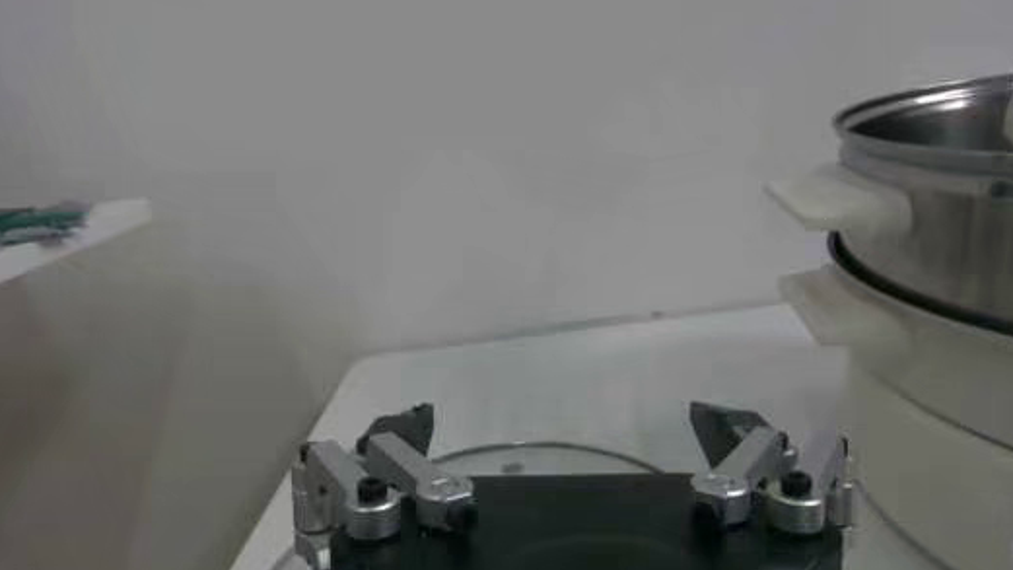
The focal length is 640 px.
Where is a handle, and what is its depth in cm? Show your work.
Position in the image: (833, 199)
Edges: (768, 193), (909, 204)
Span in the image = sqrt((909 - 768)^2 + (204 - 193)^2) = 141 px
Actual span: about 7.1 cm
Distance from the camera = focal length * actual span / span in the image = 640 * 7.1 / 141 = 32.2 cm
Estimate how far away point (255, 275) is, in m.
0.660
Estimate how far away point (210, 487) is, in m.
0.747
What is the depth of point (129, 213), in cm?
51.3
